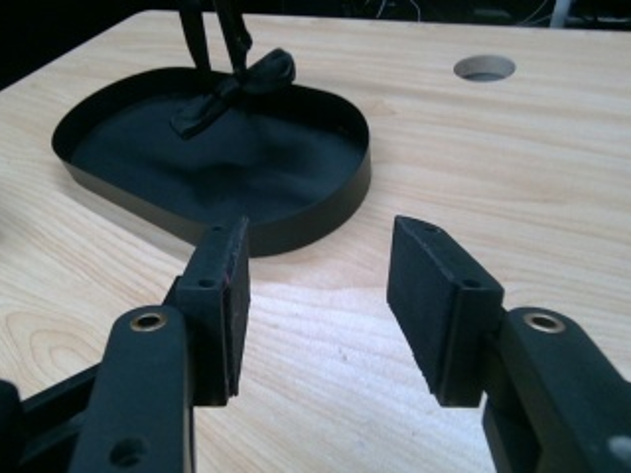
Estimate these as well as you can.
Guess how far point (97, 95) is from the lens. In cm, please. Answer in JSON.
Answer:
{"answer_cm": 40.2}
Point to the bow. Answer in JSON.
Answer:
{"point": [235, 87]}
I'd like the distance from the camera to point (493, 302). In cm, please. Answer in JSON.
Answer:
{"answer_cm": 7.5}
